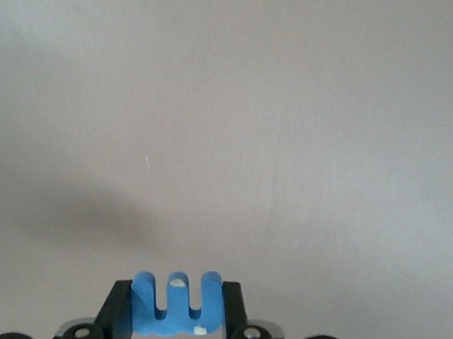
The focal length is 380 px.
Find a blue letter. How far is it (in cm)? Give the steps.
Location: (176, 305)
Endpoints: (177, 272), (178, 335)
Size in the image = √((178 − 177)² + (335 − 272)²) = 63 px
Actual size ≈ 2.4 cm
Depth = focal length × actual size / size in the image = 380 × 2.4 / 63 = 14.5 cm
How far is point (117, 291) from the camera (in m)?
0.150
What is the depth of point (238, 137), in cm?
22.7
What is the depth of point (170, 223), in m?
0.231
